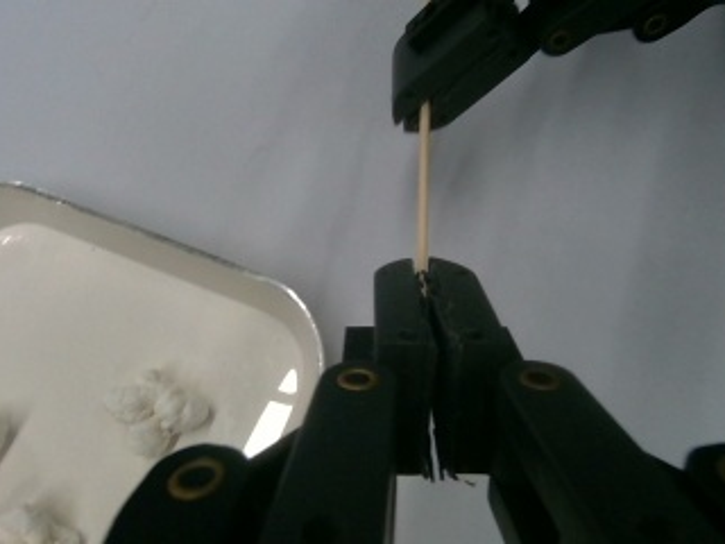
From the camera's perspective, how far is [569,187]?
0.172m

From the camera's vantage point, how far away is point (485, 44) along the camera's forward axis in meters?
0.123

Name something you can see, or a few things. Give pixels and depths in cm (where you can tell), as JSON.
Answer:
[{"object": "skewer", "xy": [422, 187]}, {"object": "tray", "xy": [286, 307], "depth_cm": 15.5}]

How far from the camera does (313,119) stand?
189mm

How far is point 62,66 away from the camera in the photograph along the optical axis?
20.7 cm

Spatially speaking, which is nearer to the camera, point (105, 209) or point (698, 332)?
point (698, 332)

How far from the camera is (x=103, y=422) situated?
0.158 meters

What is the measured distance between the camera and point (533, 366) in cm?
7.2

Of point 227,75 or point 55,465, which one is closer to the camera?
point 55,465

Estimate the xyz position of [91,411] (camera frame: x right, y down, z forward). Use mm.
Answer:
(-87, 45, 159)

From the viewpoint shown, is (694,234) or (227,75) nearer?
(694,234)

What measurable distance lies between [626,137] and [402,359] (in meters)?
0.147

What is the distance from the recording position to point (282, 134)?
0.616 feet

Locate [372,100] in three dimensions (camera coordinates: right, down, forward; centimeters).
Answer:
(0.4, -6.6, 18.9)

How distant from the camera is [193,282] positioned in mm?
168

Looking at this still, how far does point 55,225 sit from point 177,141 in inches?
2.09

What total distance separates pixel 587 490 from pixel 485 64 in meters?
0.110

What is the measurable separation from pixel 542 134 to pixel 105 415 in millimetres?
178
